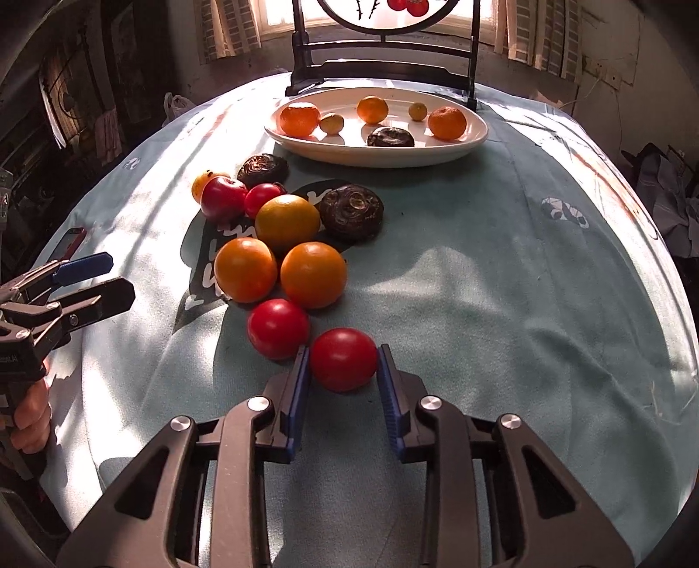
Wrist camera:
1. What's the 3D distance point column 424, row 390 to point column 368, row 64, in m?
approximately 0.563 m
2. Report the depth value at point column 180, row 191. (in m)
approximately 0.246 m
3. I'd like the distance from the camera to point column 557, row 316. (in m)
approximately 0.130 m
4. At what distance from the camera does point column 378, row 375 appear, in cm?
approximately 11.3 cm
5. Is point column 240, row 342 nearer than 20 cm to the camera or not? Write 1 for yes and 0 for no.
1
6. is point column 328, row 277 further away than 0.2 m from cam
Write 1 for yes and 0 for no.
0
